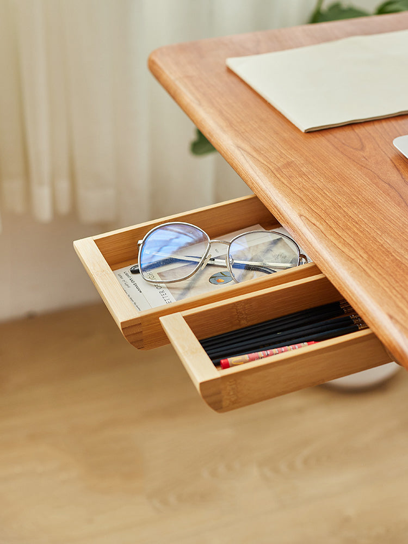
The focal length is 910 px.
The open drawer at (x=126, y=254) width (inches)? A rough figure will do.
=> The open drawer at (x=126, y=254): about 4 inches.
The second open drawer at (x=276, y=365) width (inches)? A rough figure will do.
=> The second open drawer at (x=276, y=365): about 3 inches.
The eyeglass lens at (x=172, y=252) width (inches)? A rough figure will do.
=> The eyeglass lens at (x=172, y=252): about 2 inches.
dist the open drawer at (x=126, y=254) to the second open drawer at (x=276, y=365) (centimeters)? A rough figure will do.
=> About 22 centimeters.
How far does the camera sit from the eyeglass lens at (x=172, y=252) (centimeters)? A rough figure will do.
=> 78 centimeters from the camera.
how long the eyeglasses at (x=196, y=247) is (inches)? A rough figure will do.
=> 6 inches end to end.
